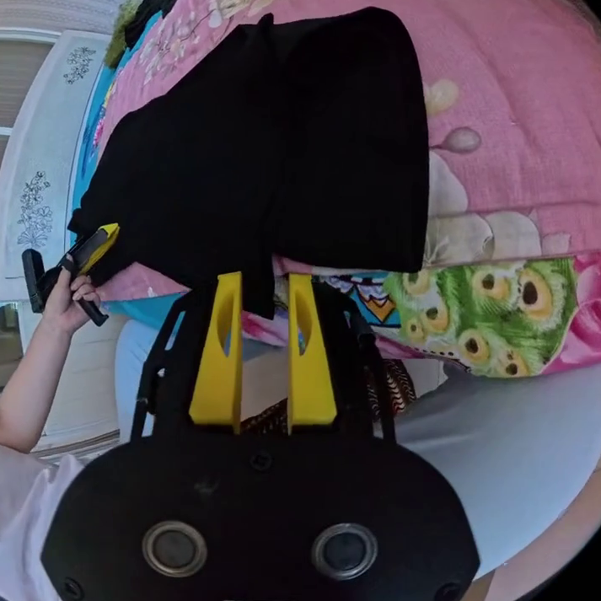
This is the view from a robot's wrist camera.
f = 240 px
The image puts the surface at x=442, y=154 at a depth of 0.09 m.
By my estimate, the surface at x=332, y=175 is 0.13 m from the camera.
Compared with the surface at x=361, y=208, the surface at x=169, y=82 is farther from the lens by 0.11 m.
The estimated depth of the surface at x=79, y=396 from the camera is 0.94 m.
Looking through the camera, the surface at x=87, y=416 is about 0.97 m away.
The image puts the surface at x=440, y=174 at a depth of 0.10 m.
